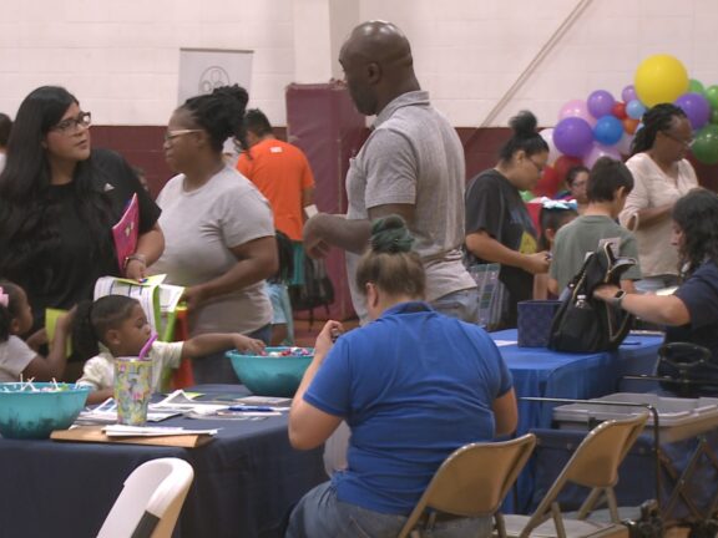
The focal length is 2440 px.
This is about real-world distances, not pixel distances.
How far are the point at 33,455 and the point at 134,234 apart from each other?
1.46 metres

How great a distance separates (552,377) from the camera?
21.3 feet

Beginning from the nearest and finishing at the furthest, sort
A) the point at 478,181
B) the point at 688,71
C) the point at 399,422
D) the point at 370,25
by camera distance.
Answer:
1. the point at 399,422
2. the point at 370,25
3. the point at 478,181
4. the point at 688,71

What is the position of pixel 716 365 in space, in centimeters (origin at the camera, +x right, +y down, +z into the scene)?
(107, 29, 731)

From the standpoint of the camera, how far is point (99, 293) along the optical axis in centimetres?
598

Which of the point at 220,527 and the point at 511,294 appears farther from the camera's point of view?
the point at 511,294

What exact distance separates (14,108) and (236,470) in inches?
568

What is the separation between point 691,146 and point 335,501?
10760mm

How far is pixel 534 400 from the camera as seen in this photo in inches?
248

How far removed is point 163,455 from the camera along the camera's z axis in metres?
4.82

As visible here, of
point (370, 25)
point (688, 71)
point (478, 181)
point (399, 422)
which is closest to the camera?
point (399, 422)

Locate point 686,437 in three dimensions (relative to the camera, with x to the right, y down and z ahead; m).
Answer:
(0.87, 0.45, 6.52)

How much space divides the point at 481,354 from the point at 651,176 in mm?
4953

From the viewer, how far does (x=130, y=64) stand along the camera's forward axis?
61.7 ft

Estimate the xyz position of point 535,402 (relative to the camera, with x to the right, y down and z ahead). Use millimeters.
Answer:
(463, 352, 6419)

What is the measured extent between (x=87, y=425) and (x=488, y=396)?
2.85ft

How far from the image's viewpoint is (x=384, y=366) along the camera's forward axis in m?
4.95

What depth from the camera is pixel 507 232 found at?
29.5ft

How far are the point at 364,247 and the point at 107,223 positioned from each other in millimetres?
821

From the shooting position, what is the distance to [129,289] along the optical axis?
19.5 feet

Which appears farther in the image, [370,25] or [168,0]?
[168,0]

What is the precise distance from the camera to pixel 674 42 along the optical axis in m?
16.8

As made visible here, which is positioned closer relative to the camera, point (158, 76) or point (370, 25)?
point (370, 25)
